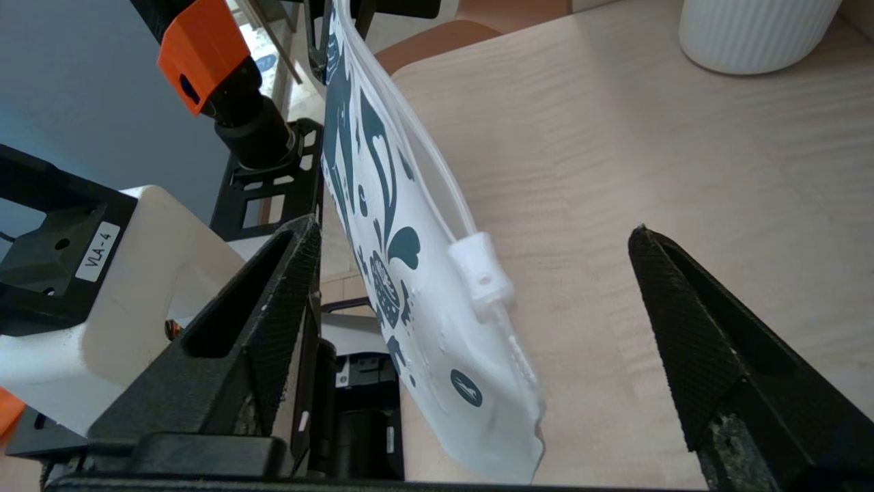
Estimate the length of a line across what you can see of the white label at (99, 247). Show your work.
Actual size ≈ 3.9 cm
Endpoints: (84, 280), (111, 224)
Size in the image = √((111 - 84)² + (280 - 224)²) = 62 px
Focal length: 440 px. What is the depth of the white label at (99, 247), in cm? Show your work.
Distance = focal length × actual size / size in the image = 440 × 3.9 / 62 = 27.7 cm
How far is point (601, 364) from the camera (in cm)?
22.5
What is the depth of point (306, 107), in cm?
195.2
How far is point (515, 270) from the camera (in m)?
0.271
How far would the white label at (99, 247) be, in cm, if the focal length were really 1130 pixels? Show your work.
Distance = focal length × actual size / size in the image = 1130 × 3.9 / 62 = 71.1 cm
